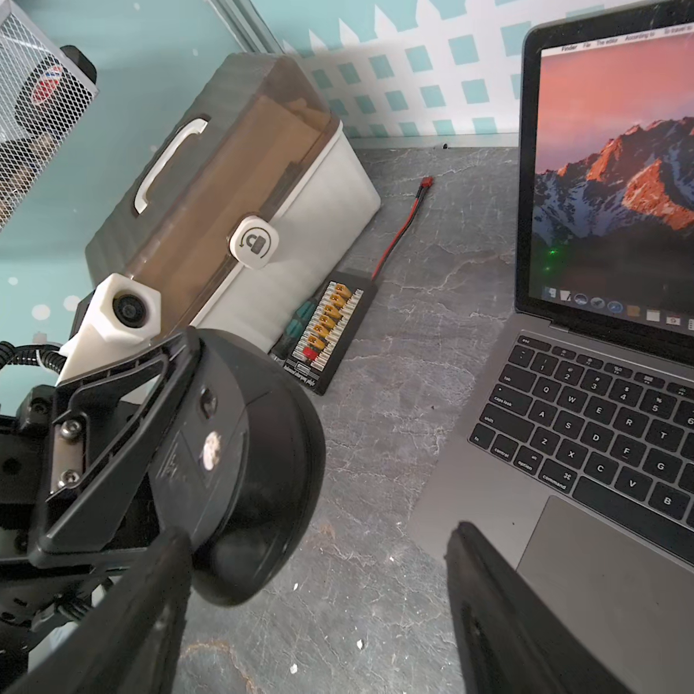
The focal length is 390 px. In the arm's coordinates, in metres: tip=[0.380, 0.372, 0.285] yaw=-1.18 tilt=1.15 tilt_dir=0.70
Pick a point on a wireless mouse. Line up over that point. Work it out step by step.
Wireless mouse: pixel (247, 456)
Spot straight below the gripper: (525, 600)
Error right in the image ≈ -0.008 m
Error up in the image ≈ 0.020 m
Image right, in the arm's axes = (cos(yaw), sin(yaw)) = (cos(-1.18), sin(-1.18)) = (0.381, -0.925)
Image up, in the arm's axes = (-sin(yaw), cos(yaw)) = (0.925, 0.381)
Move = error right × image right + error up × image up = -0.008 × (0.381, -0.925) + 0.020 × (0.925, 0.381) = (0.015, 0.015) m
New position = tip + move = (0.380, 0.372) + (0.015, 0.015) = (0.395, 0.387) m
Distance to move = √(0.015² + 0.015²) = 0.021 m
Lined up before moving (within 0.02 m)? 0.021 ≥ 0.02, so no
